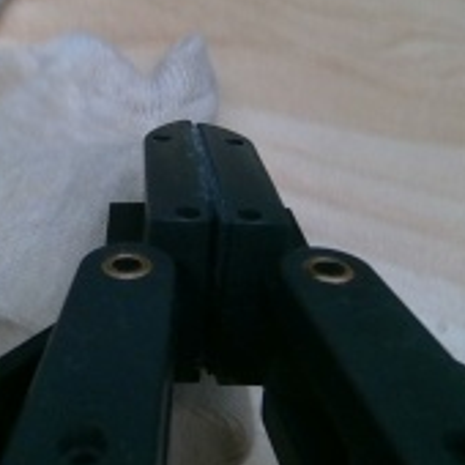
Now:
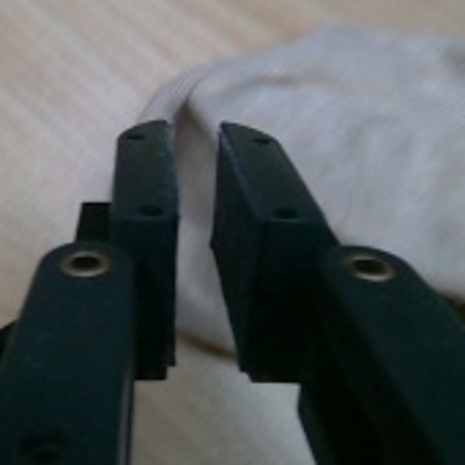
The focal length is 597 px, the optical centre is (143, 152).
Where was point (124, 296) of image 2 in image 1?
on the gripper
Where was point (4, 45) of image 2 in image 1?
out of view
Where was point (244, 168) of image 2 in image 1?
on the gripper
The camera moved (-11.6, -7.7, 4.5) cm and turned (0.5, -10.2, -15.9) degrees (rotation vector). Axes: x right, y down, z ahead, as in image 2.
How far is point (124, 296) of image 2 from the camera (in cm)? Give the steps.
Same point in image 1: it moves with the camera, so can't triangulate
Depth by eye ≈ 6.3 cm
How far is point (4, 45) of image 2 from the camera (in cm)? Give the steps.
Same point in image 1: out of view, so can't triangulate
Depth by eye ≈ 15.9 cm
